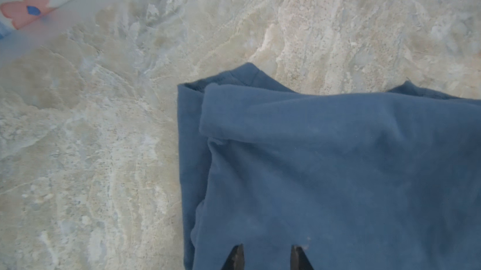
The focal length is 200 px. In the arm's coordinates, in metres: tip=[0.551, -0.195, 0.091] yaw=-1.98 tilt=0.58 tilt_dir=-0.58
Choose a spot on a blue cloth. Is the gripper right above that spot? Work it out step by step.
Blue cloth: pixel (379, 178)
Where the gripper would land: (260, 218)
Gap right in the picture ≈ 0.103 m
Gap up in the picture ≈ 0.027 m
Picture right, in the arm's axes = (cos(yaw), sin(yaw)) = (cos(-1.98), sin(-1.98)) = (-0.398, -0.917)
Picture up, in the arm's axes = (-sin(yaw), cos(yaw)) = (0.917, -0.398)
Move = gap right × picture right + gap up × picture up = 0.103 × (-0.398, -0.917) + 0.027 × (0.917, -0.398) = (-0.016, -0.105) m
New position = tip + move = (0.551, -0.195) + (-0.016, -0.105) = (0.535, -0.300) m
Length of the move = √((-0.016)² + (-0.105)²) = 0.106 m
Lined up (within 0.02 m)? 0.106 ≥ 0.02, so no
